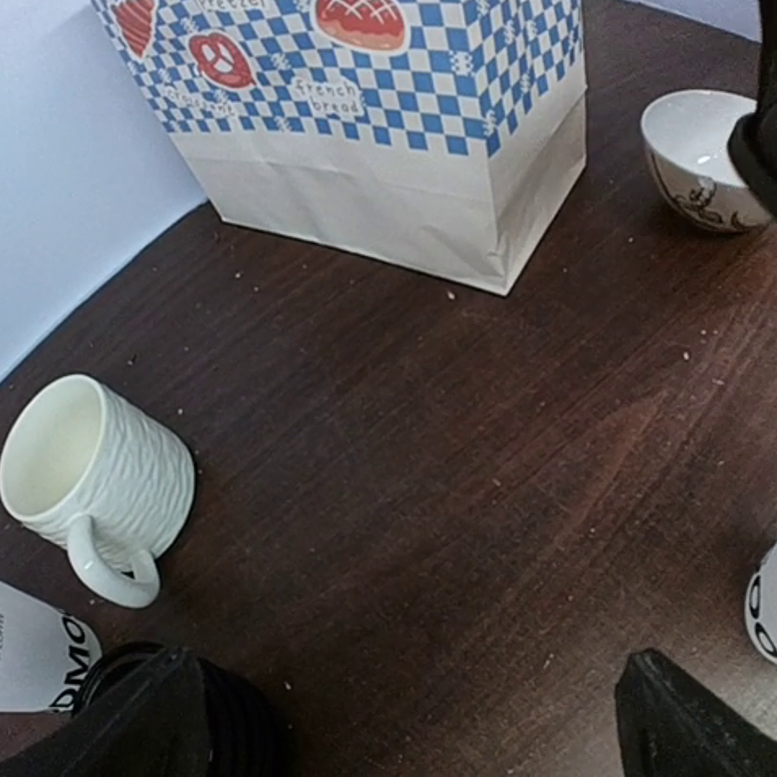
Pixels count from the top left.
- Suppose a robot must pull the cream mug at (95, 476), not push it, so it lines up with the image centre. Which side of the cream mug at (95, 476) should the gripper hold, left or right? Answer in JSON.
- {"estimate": "right"}
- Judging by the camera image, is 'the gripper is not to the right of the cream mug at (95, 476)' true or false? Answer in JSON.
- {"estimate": "false"}
